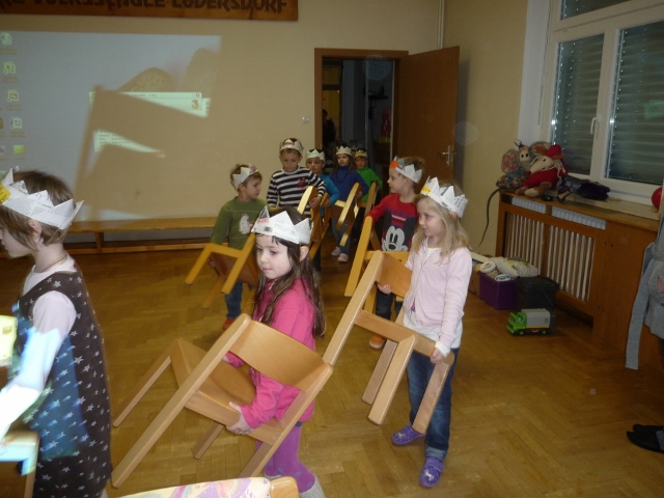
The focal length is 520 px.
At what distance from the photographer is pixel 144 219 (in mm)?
6020

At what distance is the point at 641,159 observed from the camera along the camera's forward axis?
12.0 feet

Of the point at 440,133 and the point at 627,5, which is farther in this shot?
the point at 440,133

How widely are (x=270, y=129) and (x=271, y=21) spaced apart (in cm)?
117

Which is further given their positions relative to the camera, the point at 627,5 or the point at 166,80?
the point at 166,80

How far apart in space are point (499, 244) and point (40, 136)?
4.92 meters

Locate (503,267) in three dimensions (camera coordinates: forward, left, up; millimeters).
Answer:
(4043, -1337, -141)

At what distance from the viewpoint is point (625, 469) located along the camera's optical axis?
2.15 m

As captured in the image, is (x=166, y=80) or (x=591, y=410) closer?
(x=591, y=410)

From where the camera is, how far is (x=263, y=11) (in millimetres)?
5723

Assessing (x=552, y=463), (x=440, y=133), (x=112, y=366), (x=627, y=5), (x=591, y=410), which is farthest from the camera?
(x=440, y=133)

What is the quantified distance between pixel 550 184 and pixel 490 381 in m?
1.85

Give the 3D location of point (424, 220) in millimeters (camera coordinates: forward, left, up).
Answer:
(1971, -352, 108)

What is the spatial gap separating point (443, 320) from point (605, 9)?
326 centimetres

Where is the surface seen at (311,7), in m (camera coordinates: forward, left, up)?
(5.85, 0.23, 2.72)

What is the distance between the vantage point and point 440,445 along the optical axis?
212 cm

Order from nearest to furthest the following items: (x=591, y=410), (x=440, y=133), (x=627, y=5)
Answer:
1. (x=591, y=410)
2. (x=627, y=5)
3. (x=440, y=133)

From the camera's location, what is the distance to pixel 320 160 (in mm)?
4973

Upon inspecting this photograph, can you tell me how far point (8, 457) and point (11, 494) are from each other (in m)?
1.12

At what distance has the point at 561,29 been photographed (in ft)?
14.0

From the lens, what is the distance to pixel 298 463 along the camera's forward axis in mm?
1604

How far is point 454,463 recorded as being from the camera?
220 centimetres

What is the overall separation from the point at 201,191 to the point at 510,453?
15.6ft
